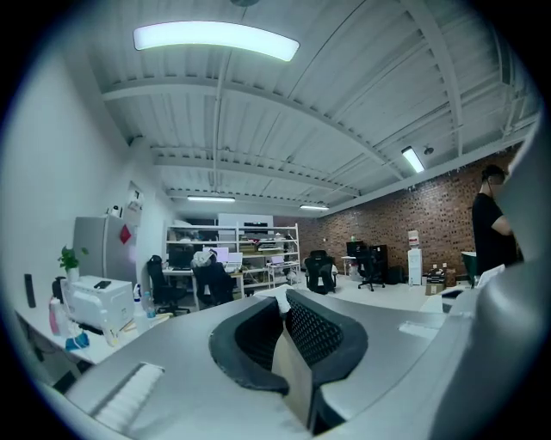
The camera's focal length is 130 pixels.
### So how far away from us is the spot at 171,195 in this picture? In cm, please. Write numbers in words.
two hundred ninety-four centimetres

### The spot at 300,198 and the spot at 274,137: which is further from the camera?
the spot at 300,198

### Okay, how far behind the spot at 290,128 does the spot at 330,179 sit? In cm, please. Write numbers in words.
one hundred forty-nine centimetres

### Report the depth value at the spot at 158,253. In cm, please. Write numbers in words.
two hundred thirty-seven centimetres

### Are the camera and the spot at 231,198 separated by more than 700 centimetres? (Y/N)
N

